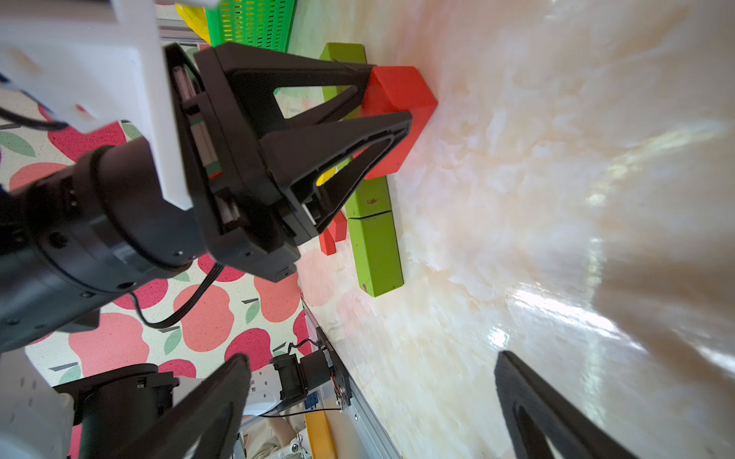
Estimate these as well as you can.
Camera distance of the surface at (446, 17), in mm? Approx. 128 mm
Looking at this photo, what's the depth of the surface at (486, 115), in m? Approx. 0.120 m
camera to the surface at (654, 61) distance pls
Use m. Approx. 0.072 m
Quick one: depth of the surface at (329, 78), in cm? Approx. 13.3 cm
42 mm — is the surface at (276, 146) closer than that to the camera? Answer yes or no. No
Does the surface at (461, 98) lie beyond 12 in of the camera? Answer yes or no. No
